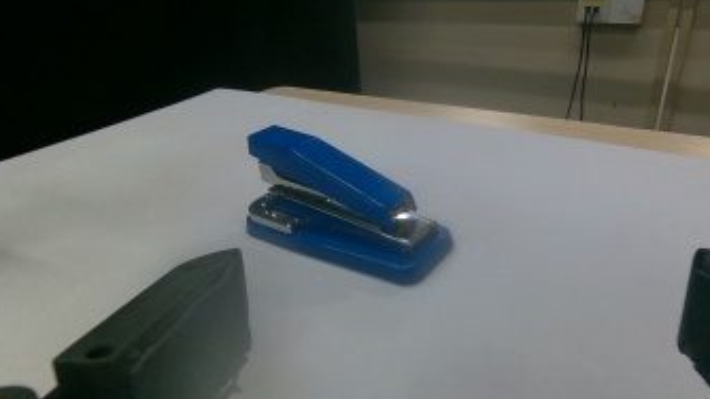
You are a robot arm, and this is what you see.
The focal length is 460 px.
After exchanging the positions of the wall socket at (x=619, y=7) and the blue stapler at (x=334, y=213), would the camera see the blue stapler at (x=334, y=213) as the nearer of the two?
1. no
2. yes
1.
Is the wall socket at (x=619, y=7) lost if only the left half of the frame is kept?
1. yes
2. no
1.
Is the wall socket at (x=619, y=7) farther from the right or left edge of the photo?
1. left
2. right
1.
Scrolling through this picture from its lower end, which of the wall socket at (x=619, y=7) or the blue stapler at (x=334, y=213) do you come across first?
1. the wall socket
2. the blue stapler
2.
